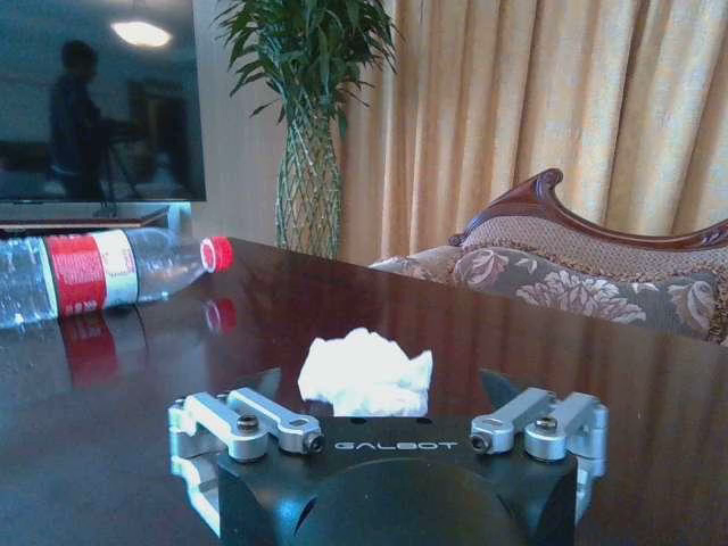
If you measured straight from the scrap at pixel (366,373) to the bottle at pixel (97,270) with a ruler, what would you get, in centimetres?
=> 25 centimetres
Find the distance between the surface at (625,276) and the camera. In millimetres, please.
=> 1219 millimetres
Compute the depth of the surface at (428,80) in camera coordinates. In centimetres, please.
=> 223 centimetres
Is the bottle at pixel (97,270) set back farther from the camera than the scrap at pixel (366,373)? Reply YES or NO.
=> YES
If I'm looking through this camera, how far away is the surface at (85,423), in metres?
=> 0.21 metres
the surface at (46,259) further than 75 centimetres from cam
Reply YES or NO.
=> NO
